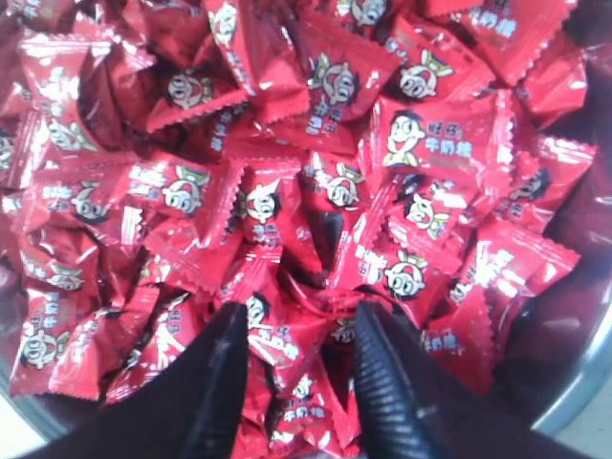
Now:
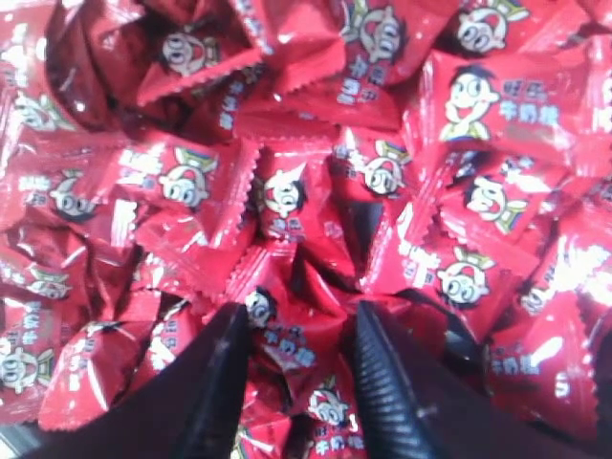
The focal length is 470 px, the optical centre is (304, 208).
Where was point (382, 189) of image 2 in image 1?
[341, 202]
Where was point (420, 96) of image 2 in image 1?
[370, 130]
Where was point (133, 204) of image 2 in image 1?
[139, 209]
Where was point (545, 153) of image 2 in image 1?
[460, 178]
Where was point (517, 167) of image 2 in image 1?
[442, 188]
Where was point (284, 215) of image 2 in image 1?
[263, 221]
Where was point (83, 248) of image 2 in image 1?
[95, 247]
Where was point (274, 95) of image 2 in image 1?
[256, 125]
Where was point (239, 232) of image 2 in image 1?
[225, 235]
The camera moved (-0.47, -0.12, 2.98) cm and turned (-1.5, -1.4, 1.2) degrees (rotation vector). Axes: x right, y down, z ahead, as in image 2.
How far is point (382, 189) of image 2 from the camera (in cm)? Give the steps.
In image 1: (341, 202)
Lens distortion: small
Without the rotation = (341, 202) rotated by (1.5, 1.4, -1.2) degrees = (352, 189)
Disparity in x = 352 - 382 = -30 px
Pixels from centre = 352 - 304 = 48 px
Depth = (focal length × move right - pixels from centre × move ahead) / disparity = (470 × (-0.47) - 48 × 2.98) / (-30) = (-220.9 - 143.04) / (-30) = -363.94 / (-30) = 12.1 cm
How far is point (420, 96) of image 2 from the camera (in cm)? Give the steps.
In image 1: (370, 130)
Lens distortion: small
Without the rotation = (370, 130) rotated by (1.5, 1.4, -1.2) degrees = (380, 115)
Disparity in x = 380 - 420 = -40 px
Pixels from centre = 380 - 304 = 76 px
Depth = (focal length × move right - pixels from centre × move ahead) / disparity = (470 × (-0.47) - 76 × 2.98) / (-40) = (-220.9 - 226.48) / (-40) = -447.38 / (-40) = 11.2 cm
